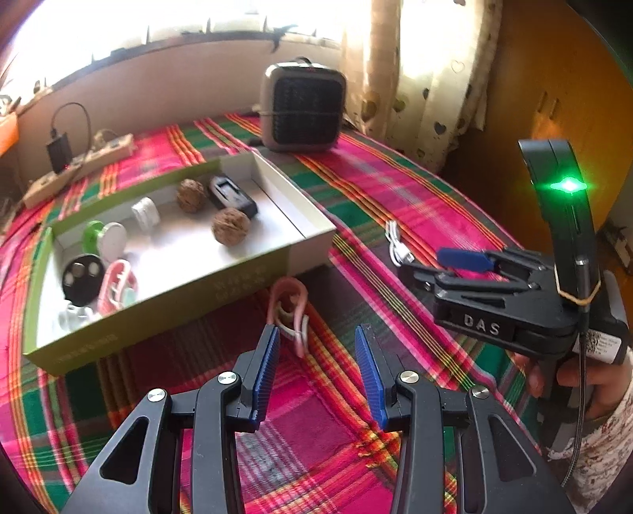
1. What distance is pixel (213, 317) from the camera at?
146 millimetres.
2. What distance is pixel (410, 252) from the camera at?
214 millimetres.
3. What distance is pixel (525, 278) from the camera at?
136 millimetres.
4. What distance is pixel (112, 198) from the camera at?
166 millimetres.
